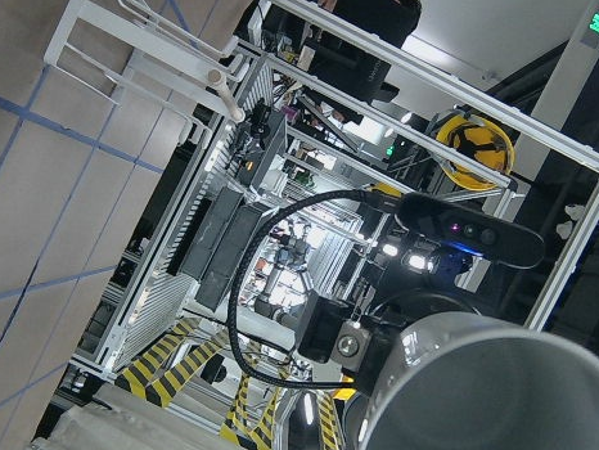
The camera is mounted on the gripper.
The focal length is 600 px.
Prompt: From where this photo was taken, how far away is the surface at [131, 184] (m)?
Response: The camera is 1.165 meters from the surface at [131, 184].

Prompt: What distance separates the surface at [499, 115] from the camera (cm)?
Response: Estimated at 132.5 centimeters.

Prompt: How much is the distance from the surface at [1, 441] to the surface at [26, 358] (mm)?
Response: Looks like 227 millimeters.

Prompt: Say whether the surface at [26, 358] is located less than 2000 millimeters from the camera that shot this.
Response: Yep

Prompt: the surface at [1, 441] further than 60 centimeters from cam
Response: Yep

